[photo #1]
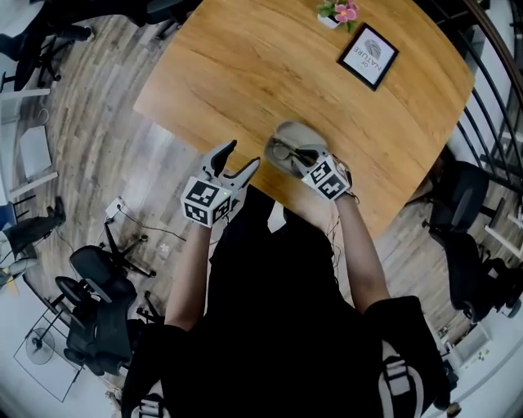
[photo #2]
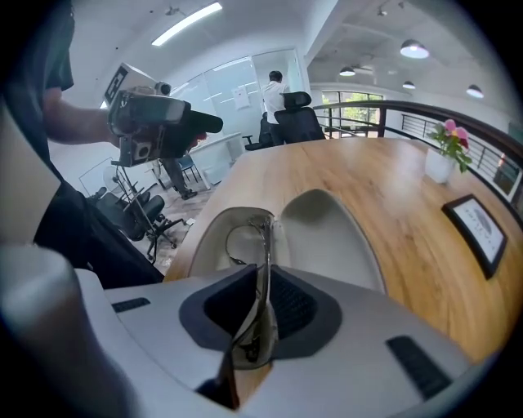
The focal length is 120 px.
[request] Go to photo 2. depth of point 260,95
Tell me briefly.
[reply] Point 260,95 sits 7.0 feet from the camera.
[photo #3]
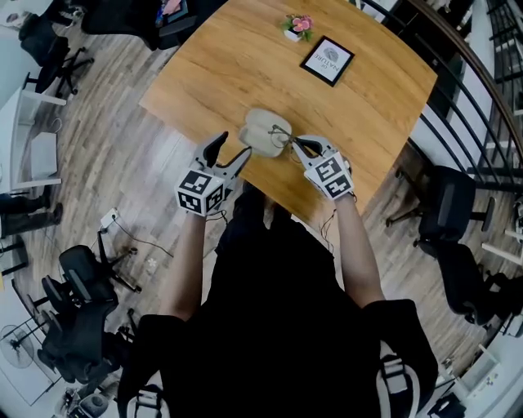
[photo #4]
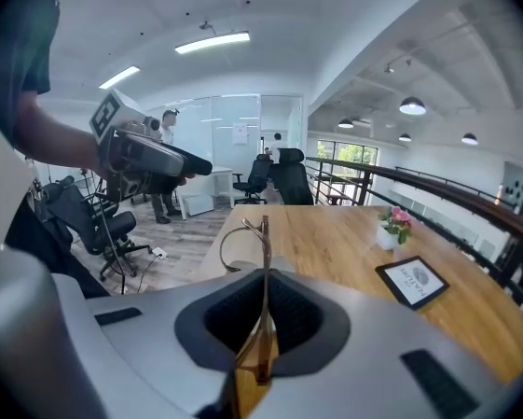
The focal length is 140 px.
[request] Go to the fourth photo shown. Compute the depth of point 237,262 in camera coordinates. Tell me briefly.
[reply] The estimated depth of point 237,262 from the camera is 1.1 feet.
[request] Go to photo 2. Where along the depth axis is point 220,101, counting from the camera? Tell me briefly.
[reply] Seen from the camera, point 220,101 lies at a depth of 7.3 feet.
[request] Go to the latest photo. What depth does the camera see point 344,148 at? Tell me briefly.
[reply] Relative to the camera, point 344,148 sits at a depth of 15.6 feet.
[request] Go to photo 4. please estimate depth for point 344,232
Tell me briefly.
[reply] From where the picture was taken, point 344,232 is about 1.6 feet away.
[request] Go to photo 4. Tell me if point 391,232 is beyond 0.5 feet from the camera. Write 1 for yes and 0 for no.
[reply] 1
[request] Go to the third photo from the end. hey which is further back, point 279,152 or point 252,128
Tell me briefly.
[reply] Of point 279,152 and point 252,128, the one farther from the camera is point 252,128.
